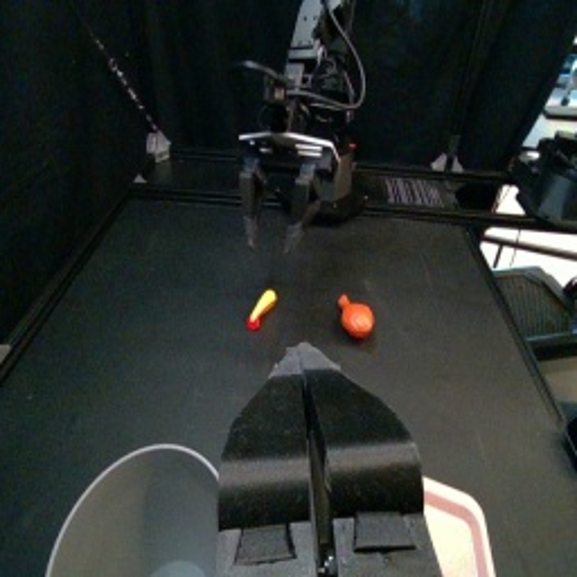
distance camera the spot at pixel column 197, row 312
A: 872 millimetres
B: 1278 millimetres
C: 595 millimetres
C: 595 millimetres
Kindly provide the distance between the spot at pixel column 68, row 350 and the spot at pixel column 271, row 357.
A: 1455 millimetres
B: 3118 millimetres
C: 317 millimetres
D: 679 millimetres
C: 317 millimetres
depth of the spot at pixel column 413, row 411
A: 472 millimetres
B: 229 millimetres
A: 472 millimetres
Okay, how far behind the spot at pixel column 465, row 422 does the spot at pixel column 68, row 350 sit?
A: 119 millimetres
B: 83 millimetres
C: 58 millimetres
B: 83 millimetres
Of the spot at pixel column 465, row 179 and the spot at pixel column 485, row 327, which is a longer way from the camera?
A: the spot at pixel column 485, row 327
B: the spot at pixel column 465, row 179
B: the spot at pixel column 465, row 179
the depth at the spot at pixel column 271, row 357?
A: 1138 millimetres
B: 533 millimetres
B: 533 millimetres
